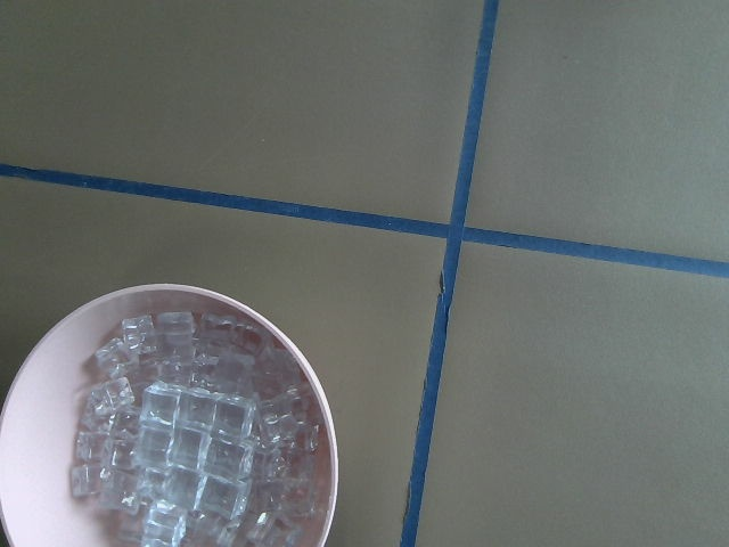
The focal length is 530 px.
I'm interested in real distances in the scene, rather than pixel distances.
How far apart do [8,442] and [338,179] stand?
268 mm

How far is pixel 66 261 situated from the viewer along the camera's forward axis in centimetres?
41.2

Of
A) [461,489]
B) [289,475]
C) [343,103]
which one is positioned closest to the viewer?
[289,475]

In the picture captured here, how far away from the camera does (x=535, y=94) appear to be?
377mm

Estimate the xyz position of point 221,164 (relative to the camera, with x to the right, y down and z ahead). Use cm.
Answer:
(-11.0, -8.2, 40.1)

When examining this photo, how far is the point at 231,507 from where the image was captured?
1.077 feet

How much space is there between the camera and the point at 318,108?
0.395 m

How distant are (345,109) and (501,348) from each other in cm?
20.7

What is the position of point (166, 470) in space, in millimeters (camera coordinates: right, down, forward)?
(-126, 126, 333)

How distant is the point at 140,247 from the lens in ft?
1.331

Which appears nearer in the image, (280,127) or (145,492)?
(145,492)

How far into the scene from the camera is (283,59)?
1.314 feet

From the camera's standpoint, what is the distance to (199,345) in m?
0.345

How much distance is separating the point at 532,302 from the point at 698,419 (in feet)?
0.437

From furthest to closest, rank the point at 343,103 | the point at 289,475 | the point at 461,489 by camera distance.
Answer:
the point at 343,103, the point at 461,489, the point at 289,475

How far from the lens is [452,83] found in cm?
38.4

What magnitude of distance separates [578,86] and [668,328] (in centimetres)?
18.0

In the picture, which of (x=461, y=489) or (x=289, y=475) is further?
(x=461, y=489)

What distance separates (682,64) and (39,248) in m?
0.498

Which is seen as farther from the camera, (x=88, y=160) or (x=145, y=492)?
(x=88, y=160)

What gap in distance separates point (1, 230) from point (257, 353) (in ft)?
0.826

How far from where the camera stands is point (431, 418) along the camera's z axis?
0.372 metres

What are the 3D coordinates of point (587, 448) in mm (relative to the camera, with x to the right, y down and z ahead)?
(151, 121, 360)
